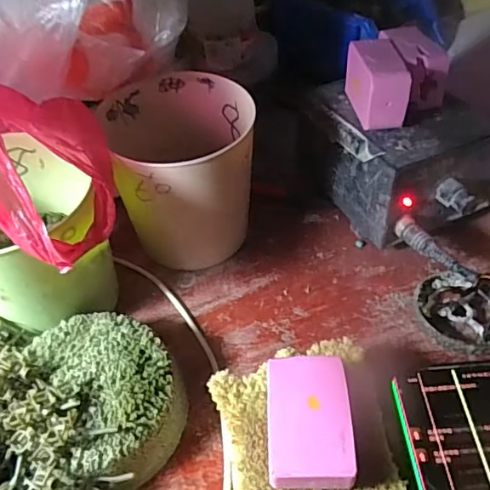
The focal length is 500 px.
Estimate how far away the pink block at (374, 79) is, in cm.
39.4
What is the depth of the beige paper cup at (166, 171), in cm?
39.9
